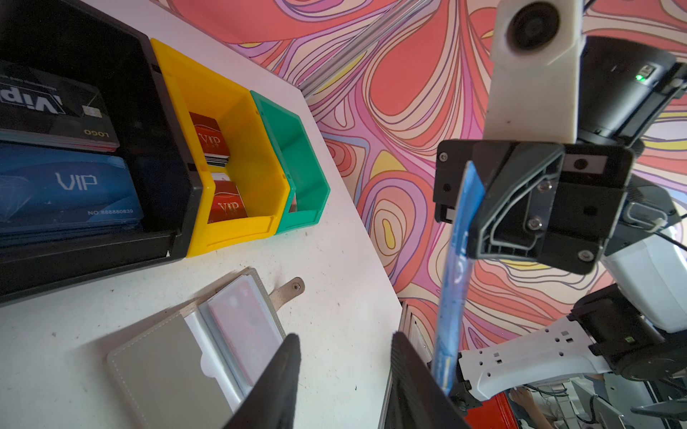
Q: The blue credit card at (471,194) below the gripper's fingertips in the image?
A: No.
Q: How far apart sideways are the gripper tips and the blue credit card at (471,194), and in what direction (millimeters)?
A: 52 mm right, roughly.
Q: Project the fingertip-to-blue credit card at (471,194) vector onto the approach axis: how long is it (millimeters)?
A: It's 28 mm.
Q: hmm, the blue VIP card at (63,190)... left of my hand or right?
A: left
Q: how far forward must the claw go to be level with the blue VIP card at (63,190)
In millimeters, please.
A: 97 mm more.
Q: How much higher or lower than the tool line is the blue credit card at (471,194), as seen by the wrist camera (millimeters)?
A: Around 50 mm up, I think.
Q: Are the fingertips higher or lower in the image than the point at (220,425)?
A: The fingertips are higher in the image.
